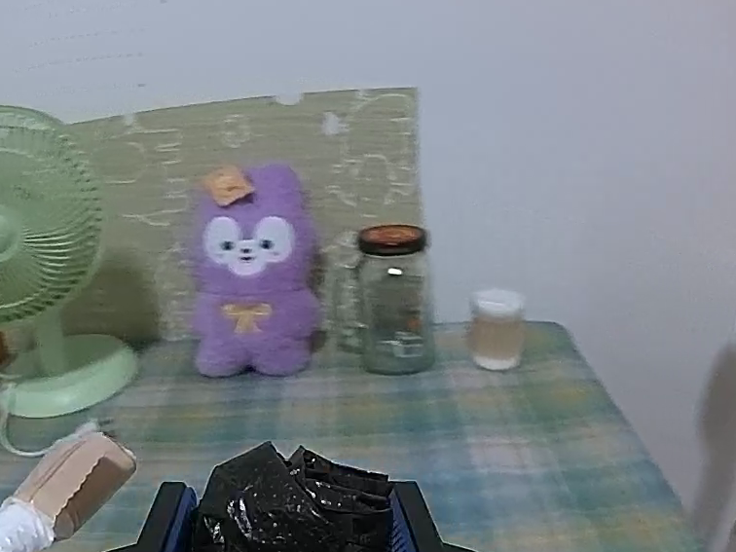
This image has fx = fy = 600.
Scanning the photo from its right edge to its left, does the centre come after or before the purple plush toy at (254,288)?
before

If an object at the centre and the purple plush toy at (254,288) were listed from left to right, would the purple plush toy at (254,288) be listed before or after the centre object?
before

